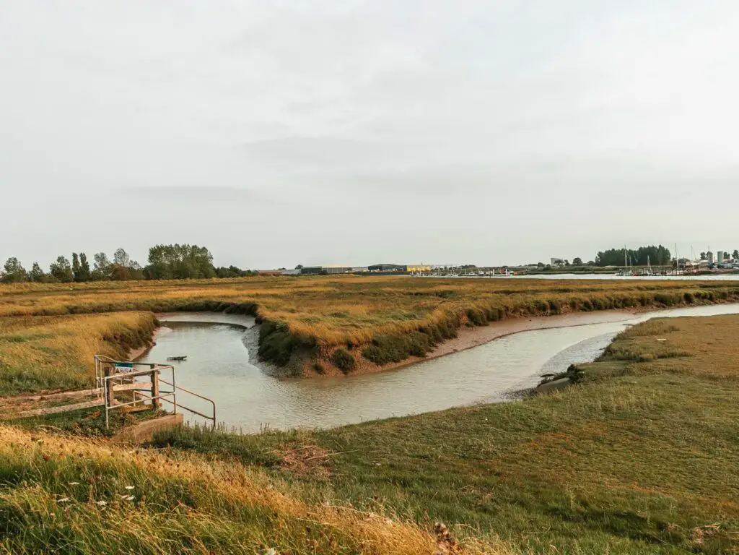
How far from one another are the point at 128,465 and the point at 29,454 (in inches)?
62.4

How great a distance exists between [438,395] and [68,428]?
13.7 meters

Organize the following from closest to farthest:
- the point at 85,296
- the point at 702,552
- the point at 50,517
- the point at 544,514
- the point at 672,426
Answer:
the point at 50,517 → the point at 702,552 → the point at 544,514 → the point at 672,426 → the point at 85,296

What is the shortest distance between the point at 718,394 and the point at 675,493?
309 inches

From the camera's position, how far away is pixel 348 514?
17.8 ft

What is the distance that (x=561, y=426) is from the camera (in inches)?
488

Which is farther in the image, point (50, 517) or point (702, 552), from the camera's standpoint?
point (702, 552)

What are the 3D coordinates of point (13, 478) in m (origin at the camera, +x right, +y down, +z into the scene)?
(-4.71, 2.65, 6.55)

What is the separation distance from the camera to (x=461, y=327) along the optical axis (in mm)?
41094

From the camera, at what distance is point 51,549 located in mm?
4590

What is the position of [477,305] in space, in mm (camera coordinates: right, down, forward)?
(10443, 2689, 47969)

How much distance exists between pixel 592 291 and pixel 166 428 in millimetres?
65745

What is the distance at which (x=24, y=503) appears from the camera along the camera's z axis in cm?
537

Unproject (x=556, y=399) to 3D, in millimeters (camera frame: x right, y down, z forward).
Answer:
(5717, 3726, 15188)

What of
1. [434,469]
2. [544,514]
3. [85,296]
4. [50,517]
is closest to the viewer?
[50,517]

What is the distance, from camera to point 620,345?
2678 centimetres

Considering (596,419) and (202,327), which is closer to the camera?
(596,419)

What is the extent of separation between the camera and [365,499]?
7785 mm

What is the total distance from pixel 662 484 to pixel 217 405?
16.2 meters

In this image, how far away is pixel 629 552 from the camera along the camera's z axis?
19.8 ft

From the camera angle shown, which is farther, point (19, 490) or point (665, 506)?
point (665, 506)

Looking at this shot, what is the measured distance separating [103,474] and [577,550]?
584 cm

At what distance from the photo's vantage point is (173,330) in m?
46.6
